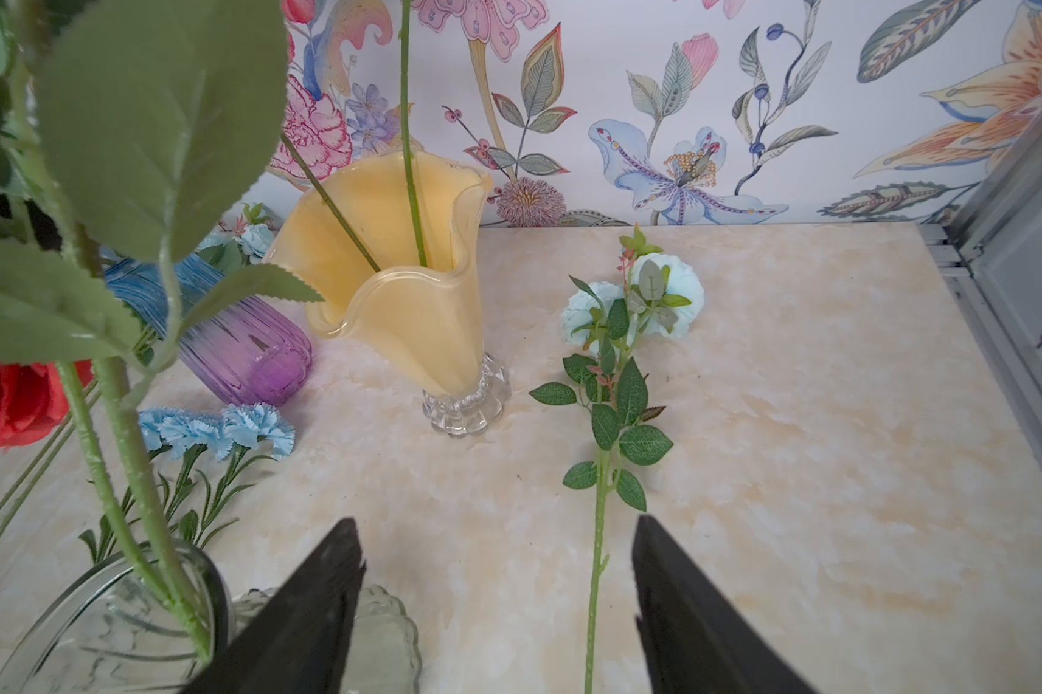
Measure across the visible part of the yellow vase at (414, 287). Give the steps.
Actual size ≈ 10.8 cm
Edges: (370, 345), (486, 196)
Size in pixels = √((486 - 370)² + (345 - 196)²) = 189 px
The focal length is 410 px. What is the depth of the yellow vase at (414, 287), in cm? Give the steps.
Depth = focal length × actual size / size in pixels = 410 × 10.8 / 189 = 23.4 cm
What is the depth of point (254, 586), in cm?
36.3
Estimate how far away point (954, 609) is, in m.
0.266
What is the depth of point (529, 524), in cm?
34.7
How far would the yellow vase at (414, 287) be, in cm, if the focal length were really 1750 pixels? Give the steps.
Depth = focal length × actual size / size in pixels = 1750 × 10.8 / 189 = 100.0 cm
